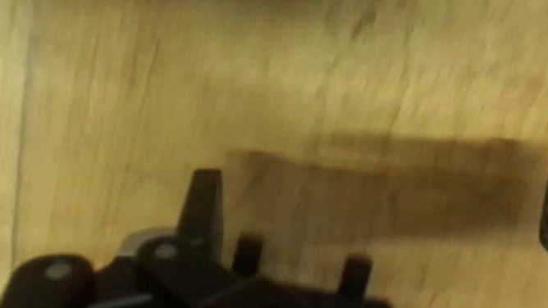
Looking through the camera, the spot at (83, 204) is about 7.1 in away.
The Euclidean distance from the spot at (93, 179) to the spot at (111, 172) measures 0.2 in.
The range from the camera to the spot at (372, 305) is 7.7 in.
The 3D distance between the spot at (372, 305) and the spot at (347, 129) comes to 2.3 in.
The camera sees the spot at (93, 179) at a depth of 7.0 in.
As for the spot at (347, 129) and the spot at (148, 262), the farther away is the spot at (347, 129).
